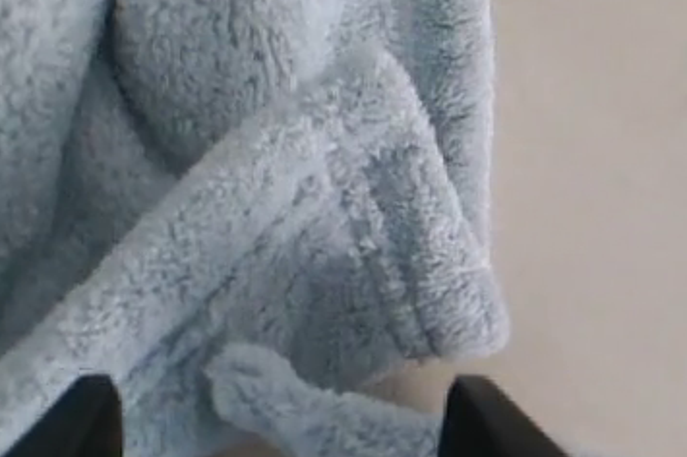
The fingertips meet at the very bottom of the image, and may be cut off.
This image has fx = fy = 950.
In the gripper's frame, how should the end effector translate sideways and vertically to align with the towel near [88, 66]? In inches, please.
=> left: 1.5 in / up: 1.1 in
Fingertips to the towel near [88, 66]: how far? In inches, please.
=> around 3.8 in
